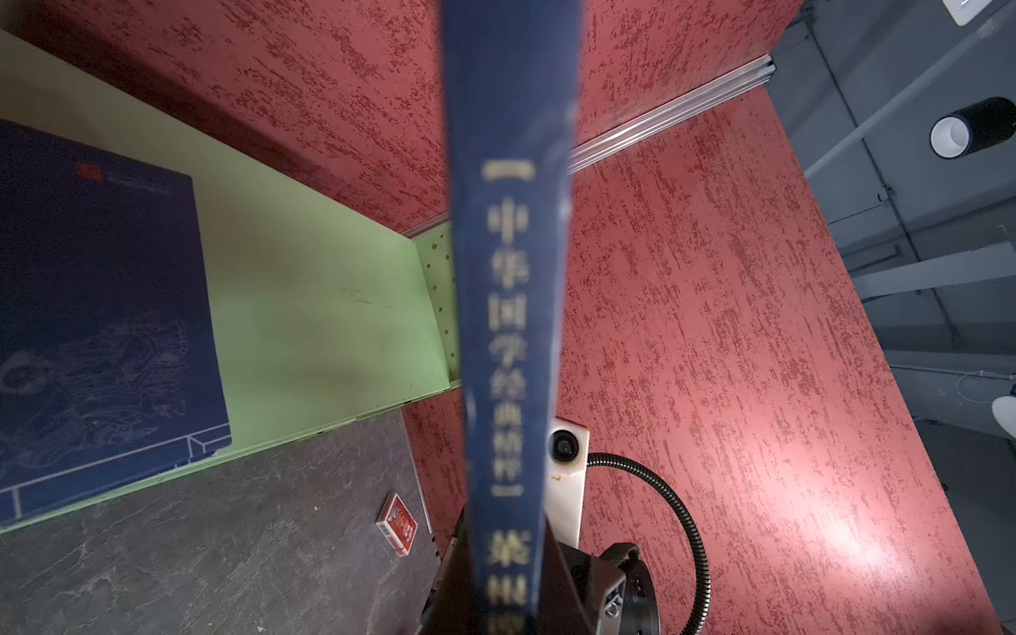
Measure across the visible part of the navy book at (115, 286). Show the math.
True size ~ 13.0 cm
Edge pixels: (115, 154), (115, 487)
Size in pixels = 487 - 154 = 333 px
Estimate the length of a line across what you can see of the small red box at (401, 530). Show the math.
True size ~ 9.7 cm
Edge pixels: (383, 505), (412, 545)
Size in pixels = sqrt((412 - 383)**2 + (545 - 505)**2) = 49 px
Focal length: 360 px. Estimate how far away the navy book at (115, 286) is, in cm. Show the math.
Depth = focal length * true size / size in pixels = 360 * 13.0 / 333 = 14.1 cm
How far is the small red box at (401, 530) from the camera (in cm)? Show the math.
Depth = focal length * true size / size in pixels = 360 * 9.7 / 49 = 71.3 cm
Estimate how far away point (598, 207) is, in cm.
78.9
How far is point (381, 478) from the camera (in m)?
0.692
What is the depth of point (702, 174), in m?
0.734
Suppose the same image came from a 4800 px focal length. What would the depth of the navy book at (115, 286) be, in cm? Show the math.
Depth = focal length * true size / size in pixels = 4800 * 13.0 / 333 = 187.4 cm
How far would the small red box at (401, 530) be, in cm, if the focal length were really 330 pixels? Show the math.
Depth = focal length * true size / size in pixels = 330 * 9.7 / 49 = 65.3 cm
